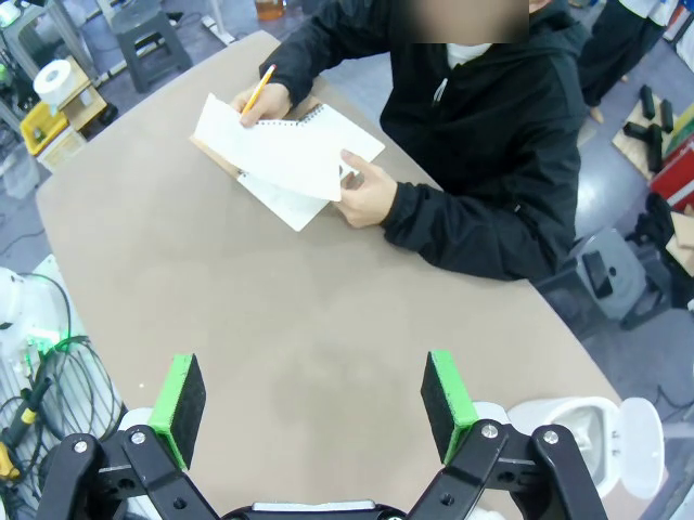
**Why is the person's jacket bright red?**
The person's jacket isn't red; it's black.

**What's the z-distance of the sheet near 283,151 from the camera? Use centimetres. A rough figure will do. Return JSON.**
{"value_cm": 54}

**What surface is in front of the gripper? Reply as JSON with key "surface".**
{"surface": "beige tabletop"}

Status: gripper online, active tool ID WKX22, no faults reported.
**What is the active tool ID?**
The active tool ID is WKX22.

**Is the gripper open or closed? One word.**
Open

